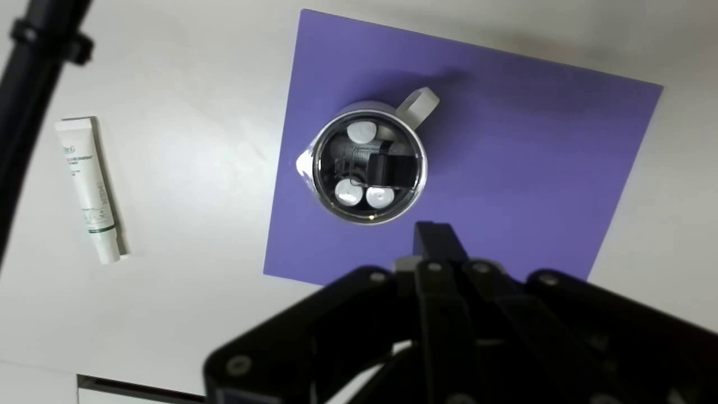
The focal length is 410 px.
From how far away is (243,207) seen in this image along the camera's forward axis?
412 millimetres

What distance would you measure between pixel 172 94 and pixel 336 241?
0.681 ft

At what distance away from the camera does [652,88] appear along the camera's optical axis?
1.195ft

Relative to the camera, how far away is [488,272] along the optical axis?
12.5 centimetres

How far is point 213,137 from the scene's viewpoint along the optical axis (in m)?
0.391

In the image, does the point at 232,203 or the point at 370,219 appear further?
the point at 232,203

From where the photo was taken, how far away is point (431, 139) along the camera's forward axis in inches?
15.14

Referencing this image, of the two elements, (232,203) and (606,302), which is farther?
(232,203)

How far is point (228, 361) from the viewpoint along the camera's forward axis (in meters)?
0.086

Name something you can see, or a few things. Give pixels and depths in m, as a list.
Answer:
- lid (336, 147): 0.310 m

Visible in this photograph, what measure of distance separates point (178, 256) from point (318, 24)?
0.271 metres

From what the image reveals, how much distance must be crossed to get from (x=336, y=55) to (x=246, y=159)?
12.9cm

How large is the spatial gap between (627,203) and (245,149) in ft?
1.220

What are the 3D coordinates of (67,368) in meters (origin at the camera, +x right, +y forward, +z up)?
(-0.344, 0.483, -0.193)

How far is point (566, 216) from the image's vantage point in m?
0.403

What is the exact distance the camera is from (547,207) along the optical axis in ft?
1.316

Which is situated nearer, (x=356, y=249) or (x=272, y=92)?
(x=272, y=92)

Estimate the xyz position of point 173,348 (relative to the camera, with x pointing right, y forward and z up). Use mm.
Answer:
(-214, 469, -165)
